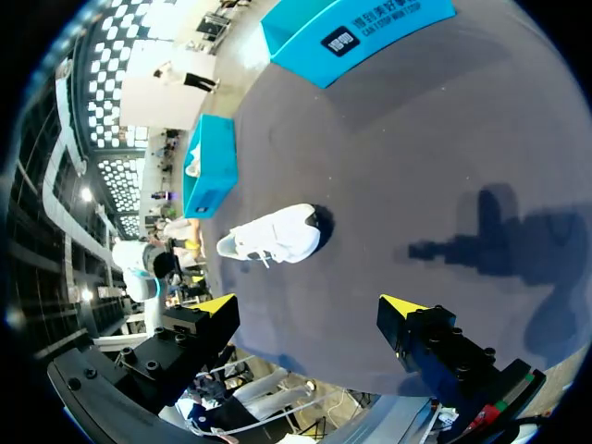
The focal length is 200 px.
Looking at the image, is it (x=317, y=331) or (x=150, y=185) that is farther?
(x=150, y=185)

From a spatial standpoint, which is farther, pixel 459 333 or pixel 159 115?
pixel 159 115

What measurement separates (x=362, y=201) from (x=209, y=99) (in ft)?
18.857

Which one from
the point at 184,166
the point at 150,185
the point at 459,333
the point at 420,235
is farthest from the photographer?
the point at 150,185

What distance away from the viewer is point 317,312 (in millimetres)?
386

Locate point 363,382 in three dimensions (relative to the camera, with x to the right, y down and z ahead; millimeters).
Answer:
(114, 328, 303)

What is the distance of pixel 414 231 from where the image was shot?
24.6cm

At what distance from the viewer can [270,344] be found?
0.544 metres

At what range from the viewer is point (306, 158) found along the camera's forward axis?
0.387 metres

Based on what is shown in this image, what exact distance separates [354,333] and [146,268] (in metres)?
0.566

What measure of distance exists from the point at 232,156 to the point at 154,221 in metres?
8.460

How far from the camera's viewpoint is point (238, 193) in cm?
62.1

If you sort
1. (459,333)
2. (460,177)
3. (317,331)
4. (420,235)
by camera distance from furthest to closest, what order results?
(317,331) → (420,235) → (460,177) → (459,333)

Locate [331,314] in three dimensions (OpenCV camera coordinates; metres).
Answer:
(0.045, 0.173, 0.360)

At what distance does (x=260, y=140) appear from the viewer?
0.515 meters

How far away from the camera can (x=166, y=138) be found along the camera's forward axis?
580.2 centimetres

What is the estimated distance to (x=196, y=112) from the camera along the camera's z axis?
469.1 centimetres

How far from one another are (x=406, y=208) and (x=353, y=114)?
0.191 metres

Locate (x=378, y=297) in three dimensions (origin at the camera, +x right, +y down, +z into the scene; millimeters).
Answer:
(114, 114, 289)

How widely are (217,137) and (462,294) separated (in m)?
0.795

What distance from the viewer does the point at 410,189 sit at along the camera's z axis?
24.7 cm

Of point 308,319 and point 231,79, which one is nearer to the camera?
point 308,319

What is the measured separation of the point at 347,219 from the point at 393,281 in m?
0.129
